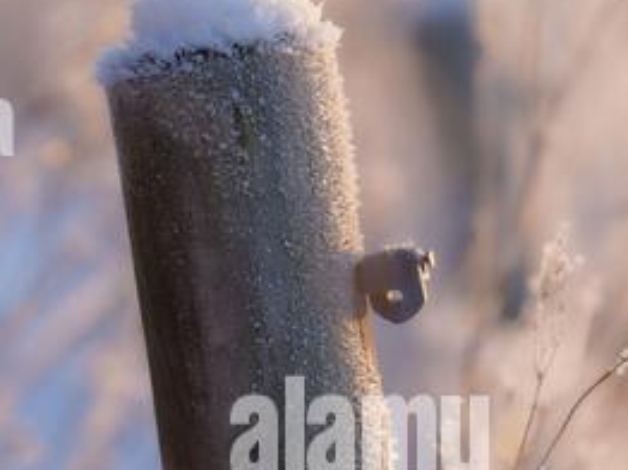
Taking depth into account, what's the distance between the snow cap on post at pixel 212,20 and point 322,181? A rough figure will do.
The real-world distance between the snow cap on post at pixel 212,20 and point 322,181 is approximately 0.08 m.
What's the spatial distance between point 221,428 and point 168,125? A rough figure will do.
The real-world distance between point 221,428 and point 168,125 is approximately 0.13 m.
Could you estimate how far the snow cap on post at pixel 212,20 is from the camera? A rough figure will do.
The distance from the camera to the snow cap on post at pixel 212,20 is 0.77 m.
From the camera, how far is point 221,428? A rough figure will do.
Measured from the camera, point 221,428 is 0.78 m away.
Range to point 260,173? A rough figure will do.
The depth of point 260,173 is 0.77 m.
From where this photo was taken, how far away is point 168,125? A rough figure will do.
The range from the camera to point 168,125 is 0.77 m.
